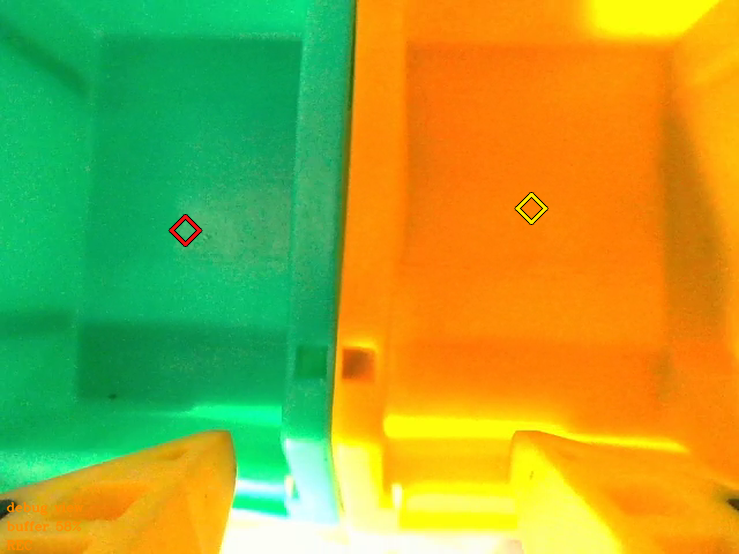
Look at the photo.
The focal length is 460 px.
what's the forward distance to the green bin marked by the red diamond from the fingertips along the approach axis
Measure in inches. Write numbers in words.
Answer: four inches
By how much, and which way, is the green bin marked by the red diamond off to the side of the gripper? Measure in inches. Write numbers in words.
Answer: three inches left
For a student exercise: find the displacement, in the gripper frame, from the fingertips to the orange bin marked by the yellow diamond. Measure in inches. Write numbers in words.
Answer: two inches right; one inch up; four inches forward
